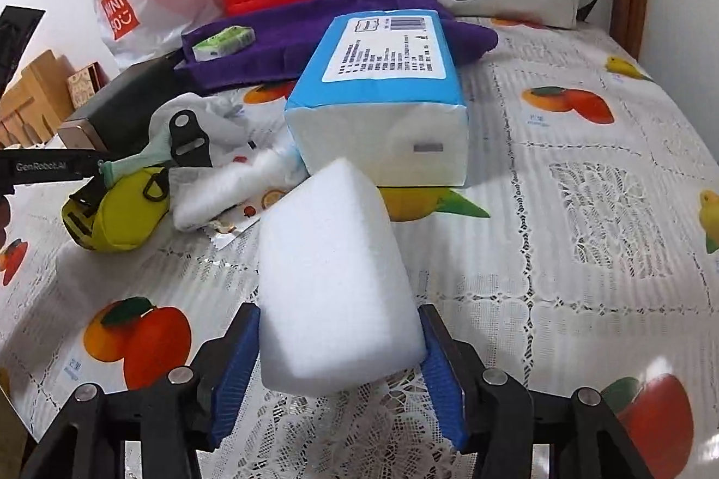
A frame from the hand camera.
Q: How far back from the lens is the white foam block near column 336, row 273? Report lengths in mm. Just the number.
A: 104
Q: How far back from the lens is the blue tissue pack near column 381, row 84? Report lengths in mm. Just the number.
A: 151
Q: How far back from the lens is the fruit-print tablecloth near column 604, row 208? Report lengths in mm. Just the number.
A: 145
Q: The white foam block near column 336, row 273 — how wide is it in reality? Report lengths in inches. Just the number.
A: 2.1
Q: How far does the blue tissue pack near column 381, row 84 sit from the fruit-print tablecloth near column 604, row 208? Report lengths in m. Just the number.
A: 0.141
